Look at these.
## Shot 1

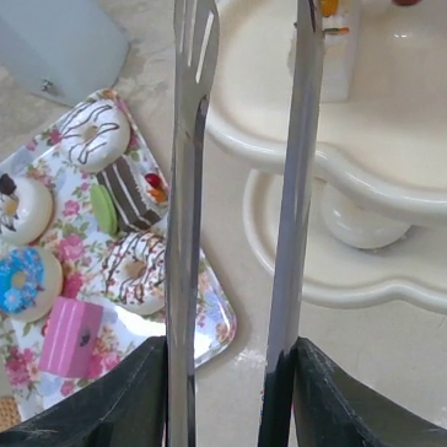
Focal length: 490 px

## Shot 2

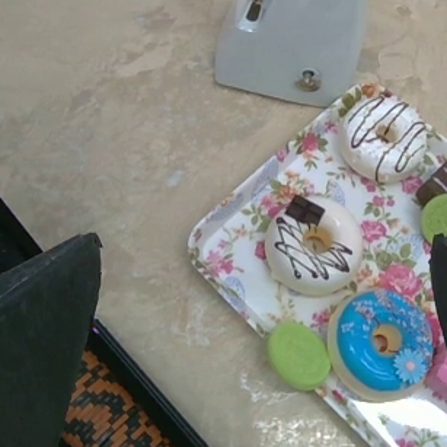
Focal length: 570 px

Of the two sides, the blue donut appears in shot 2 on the right.
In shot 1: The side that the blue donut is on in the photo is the left.
